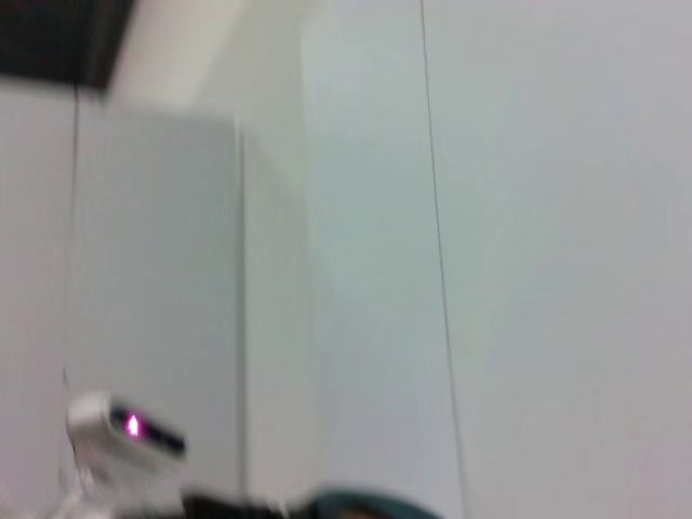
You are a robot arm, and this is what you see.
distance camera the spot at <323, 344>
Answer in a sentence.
In camera coordinates, the spot at <323, 344> has a depth of 102.4 centimeters.
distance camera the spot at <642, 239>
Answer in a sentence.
In camera coordinates, the spot at <642, 239> has a depth of 55.6 centimeters.
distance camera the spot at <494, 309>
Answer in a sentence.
In camera coordinates, the spot at <494, 309> has a depth of 70.1 centimeters.
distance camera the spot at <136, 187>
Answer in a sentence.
In camera coordinates, the spot at <136, 187> has a depth of 135.6 centimeters.
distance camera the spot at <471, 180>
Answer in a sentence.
In camera coordinates, the spot at <471, 180> has a depth of 74.5 centimeters.
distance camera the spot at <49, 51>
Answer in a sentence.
In camera coordinates, the spot at <49, 51> has a depth of 318.6 centimeters.
